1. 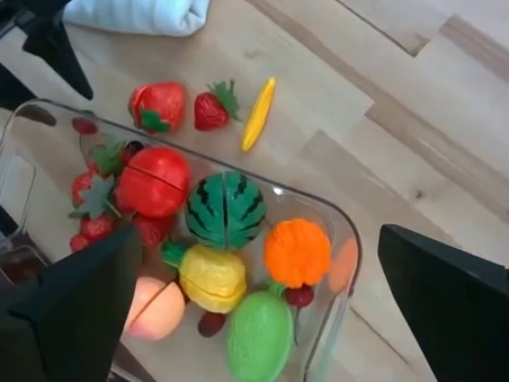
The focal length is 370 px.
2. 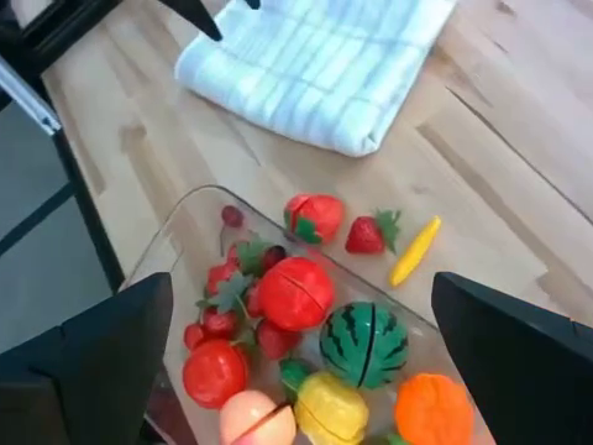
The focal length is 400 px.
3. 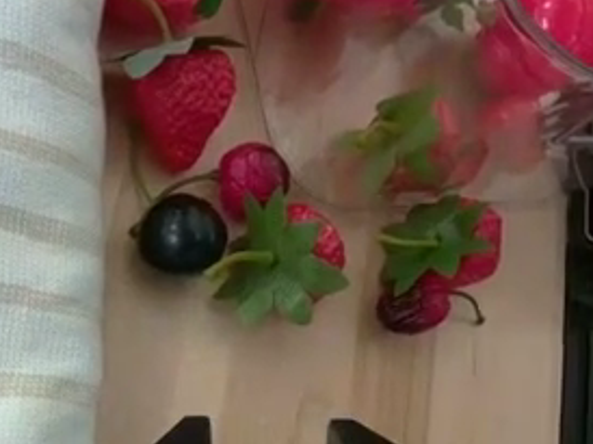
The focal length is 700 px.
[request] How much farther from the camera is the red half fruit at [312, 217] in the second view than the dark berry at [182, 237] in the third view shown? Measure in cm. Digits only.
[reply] 13.1
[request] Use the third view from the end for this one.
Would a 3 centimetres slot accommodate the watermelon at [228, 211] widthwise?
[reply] Nope.
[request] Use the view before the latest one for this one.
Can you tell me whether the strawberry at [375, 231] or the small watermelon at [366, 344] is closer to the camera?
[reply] small watermelon
